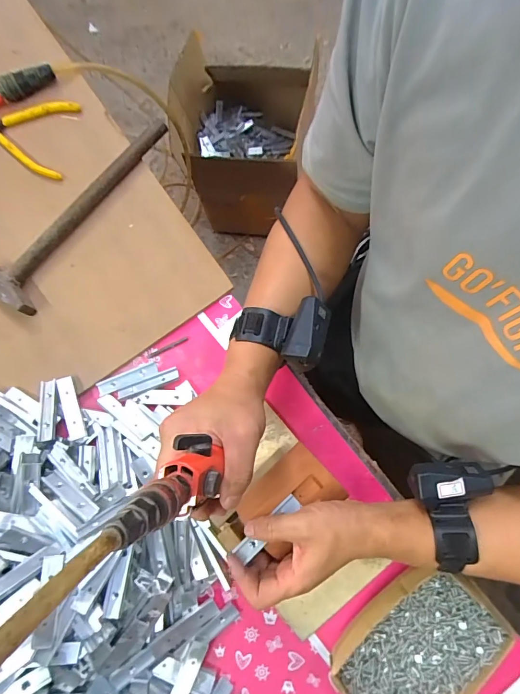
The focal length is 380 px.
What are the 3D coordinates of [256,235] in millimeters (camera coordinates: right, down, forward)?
(-5, -335, 1192)

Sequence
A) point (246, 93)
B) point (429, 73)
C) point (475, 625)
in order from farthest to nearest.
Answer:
point (246, 93) → point (475, 625) → point (429, 73)

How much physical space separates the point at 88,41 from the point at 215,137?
62.9cm

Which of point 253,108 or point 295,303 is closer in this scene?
point 295,303

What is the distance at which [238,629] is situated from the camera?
42.9 centimetres

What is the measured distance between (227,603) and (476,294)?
423 millimetres

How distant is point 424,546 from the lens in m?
0.328

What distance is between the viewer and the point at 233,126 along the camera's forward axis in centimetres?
108.9

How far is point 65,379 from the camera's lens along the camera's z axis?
0.484m

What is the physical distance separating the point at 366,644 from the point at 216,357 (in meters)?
0.365

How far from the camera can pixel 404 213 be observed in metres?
0.295

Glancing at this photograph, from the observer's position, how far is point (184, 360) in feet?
1.638

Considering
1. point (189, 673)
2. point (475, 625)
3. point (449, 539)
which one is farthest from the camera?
point (189, 673)

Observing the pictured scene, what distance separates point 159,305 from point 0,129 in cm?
31.5

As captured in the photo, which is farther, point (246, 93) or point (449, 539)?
point (246, 93)

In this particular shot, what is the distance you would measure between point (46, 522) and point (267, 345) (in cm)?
30.4

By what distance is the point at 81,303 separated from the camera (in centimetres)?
51.7

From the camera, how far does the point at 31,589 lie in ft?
1.266

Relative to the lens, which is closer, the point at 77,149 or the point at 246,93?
the point at 77,149

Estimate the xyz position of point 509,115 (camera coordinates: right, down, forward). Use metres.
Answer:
(0.129, -0.119, 0.197)

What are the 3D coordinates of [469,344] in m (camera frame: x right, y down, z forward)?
(0.171, -0.002, 0.299)

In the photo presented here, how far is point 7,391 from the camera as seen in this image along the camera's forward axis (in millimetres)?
487

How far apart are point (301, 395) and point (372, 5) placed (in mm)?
354
